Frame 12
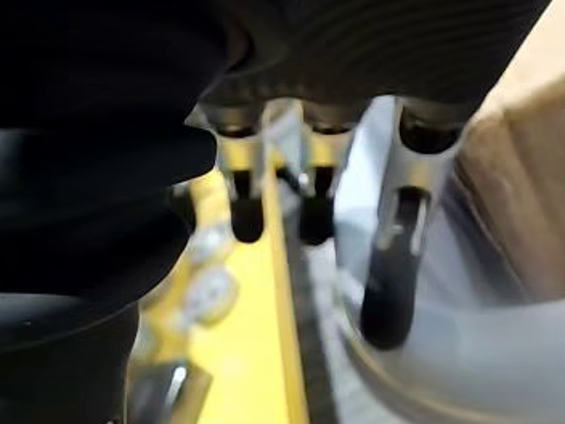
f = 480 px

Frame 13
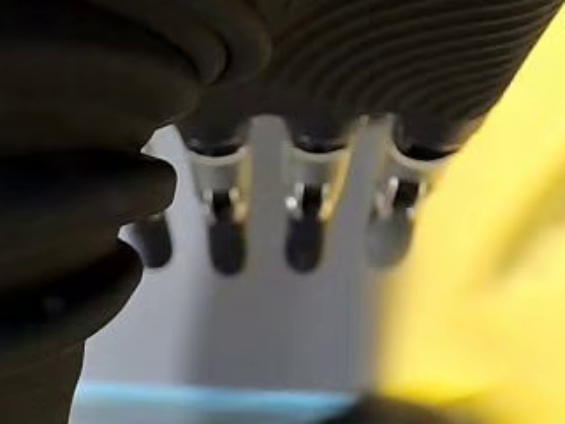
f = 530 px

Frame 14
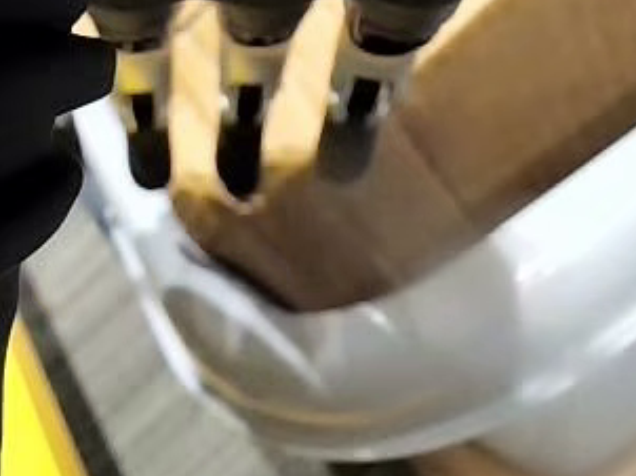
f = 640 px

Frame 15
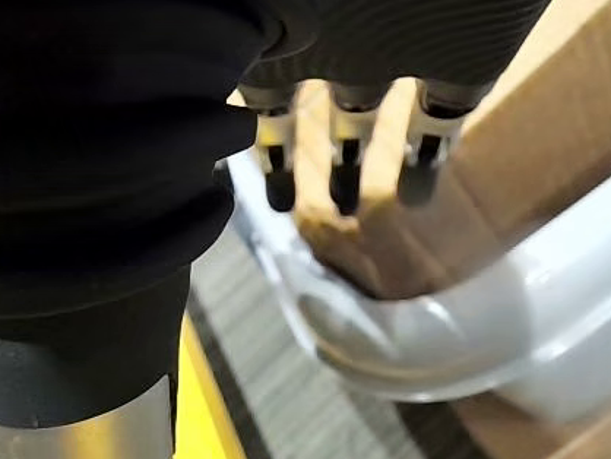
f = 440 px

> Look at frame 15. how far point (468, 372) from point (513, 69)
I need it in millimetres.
103 mm
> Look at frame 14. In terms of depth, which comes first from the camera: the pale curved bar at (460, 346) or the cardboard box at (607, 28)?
the pale curved bar
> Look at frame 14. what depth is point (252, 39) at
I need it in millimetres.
142 mm
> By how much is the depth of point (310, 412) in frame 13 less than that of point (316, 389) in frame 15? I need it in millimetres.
476 mm
